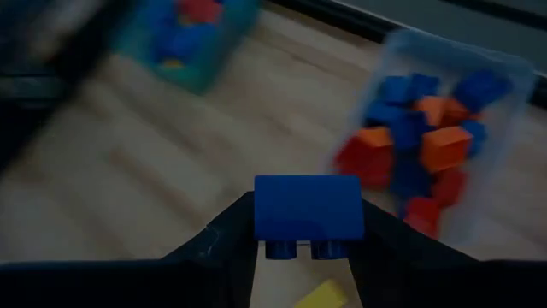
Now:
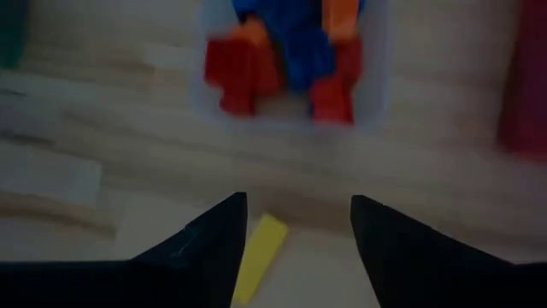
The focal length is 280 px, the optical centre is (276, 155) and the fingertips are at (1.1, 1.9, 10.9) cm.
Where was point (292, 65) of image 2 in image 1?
[400, 175]
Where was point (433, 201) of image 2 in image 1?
out of view
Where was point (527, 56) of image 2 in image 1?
out of view
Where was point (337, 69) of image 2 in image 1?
[433, 197]
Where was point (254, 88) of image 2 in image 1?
[363, 178]
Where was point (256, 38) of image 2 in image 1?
[378, 142]
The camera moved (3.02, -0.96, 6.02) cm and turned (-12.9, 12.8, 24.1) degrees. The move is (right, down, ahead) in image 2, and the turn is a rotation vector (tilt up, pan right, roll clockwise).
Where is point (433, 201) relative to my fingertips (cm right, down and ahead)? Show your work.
In image 1: out of view, so can't triangulate
Depth by eye ~ 23.4 cm
Right of the camera ~ 13.3 cm
Down from the camera ~ 3.8 cm
From the fingertips = (right, down, depth) - fingertips = (13.3, 3.8, 23.4) - (1.1, 1.9, 10.9) = (12.2, 1.9, 12.5) cm
Between the fingers? no
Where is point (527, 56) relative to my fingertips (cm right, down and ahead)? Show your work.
In image 1: out of view, so can't triangulate
Depth by eye ~ 21.5 cm
Right of the camera ~ 19.6 cm
Down from the camera ~ -7.8 cm
From the fingertips = (right, down, depth) - fingertips = (19.6, -7.8, 21.5) - (1.1, 1.9, 10.9) = (18.5, -9.7, 10.6) cm
Between the fingers? no
